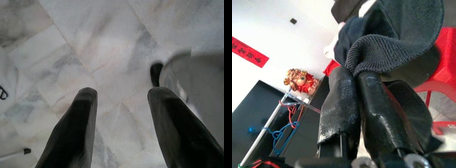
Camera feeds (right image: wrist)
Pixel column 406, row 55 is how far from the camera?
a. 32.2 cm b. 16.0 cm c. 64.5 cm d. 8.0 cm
d.
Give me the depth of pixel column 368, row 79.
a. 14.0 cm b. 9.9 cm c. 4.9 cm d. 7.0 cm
d.
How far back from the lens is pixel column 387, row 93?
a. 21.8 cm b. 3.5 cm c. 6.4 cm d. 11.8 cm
c.
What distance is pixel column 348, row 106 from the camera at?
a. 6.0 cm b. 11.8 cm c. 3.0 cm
a.
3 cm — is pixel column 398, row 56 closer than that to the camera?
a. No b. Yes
a.
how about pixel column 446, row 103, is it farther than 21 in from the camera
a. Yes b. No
a.
